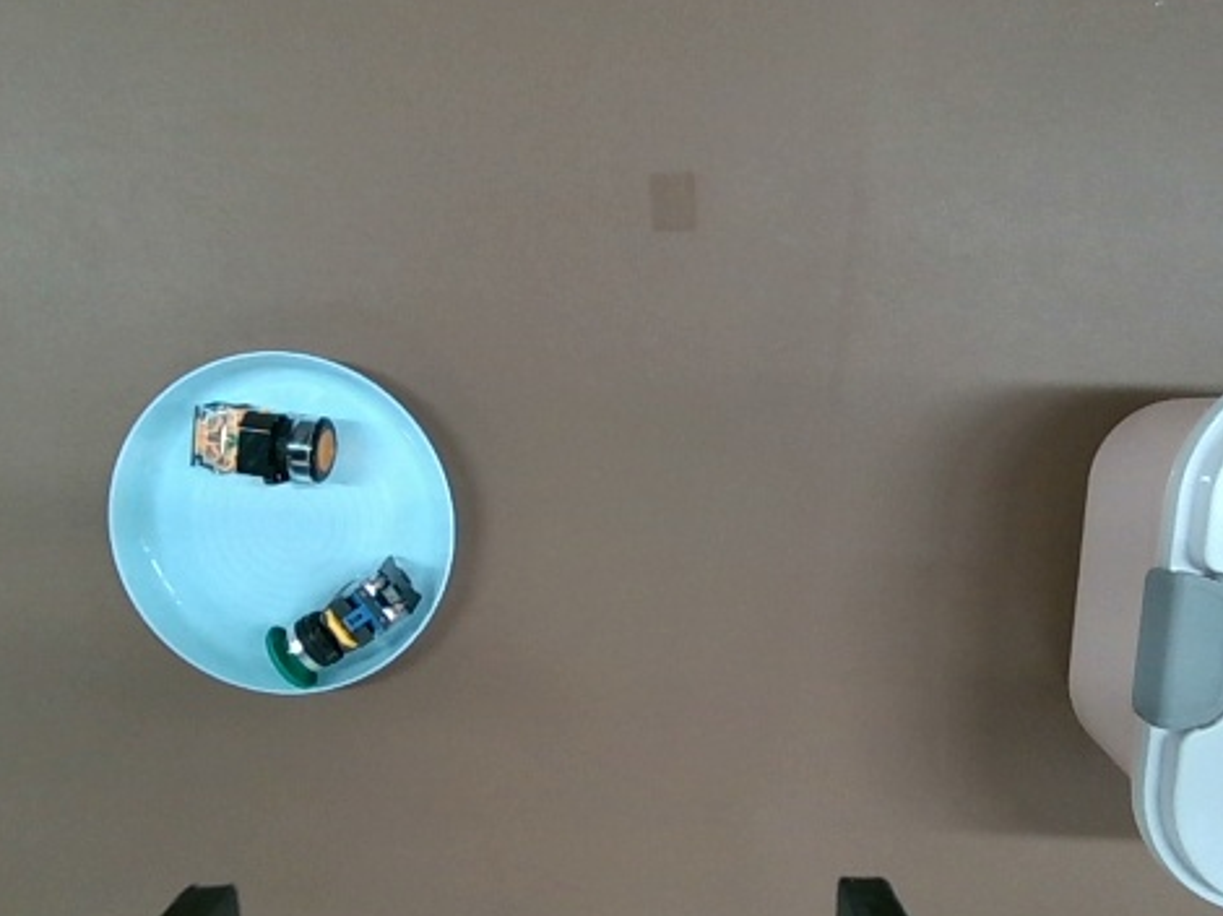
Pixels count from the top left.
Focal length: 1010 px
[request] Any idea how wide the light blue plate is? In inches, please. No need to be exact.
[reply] About 7 inches
